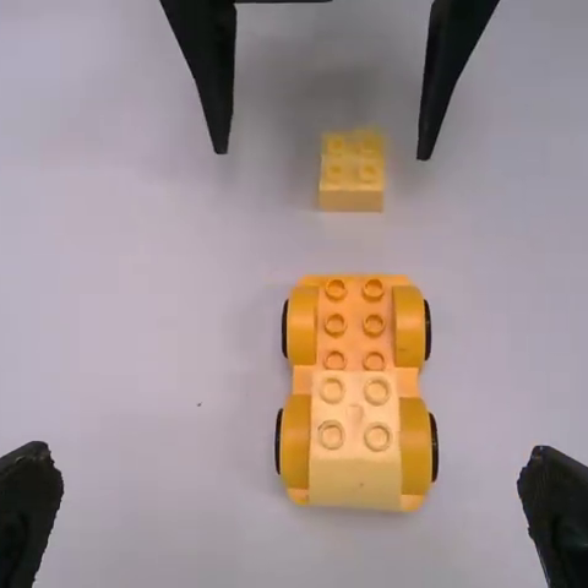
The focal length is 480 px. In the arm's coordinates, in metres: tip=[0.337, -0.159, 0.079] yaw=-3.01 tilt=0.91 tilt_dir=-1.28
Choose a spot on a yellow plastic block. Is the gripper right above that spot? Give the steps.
Yellow plastic block: at (353, 156)
Where the gripper would land: (333, 491)
Offset right in the image ≈ 0.015 m
Offset up in the image ≈ 0.154 m
Image right, in the arm's axes = (cos(yaw), sin(yaw)) = (cos(-3.01), sin(-3.01)) = (-0.991, -0.131)
Image up, in the arm's axes = (-sin(yaw), cos(yaw)) = (0.131, -0.991)
Move = offset right × image right + offset up × image up = 0.015 × (-0.991, -0.131) + 0.154 × (0.131, -0.991) = (0.005, -0.155) m
Target = tip + move = (0.337, -0.159) + (0.005, -0.155) = (0.342, -0.314) m
Length of the move = √(0.005² + (-0.155)²) = 0.155 m
Lined up (within 0.02 m)? 0.155 ≥ 0.02, so no
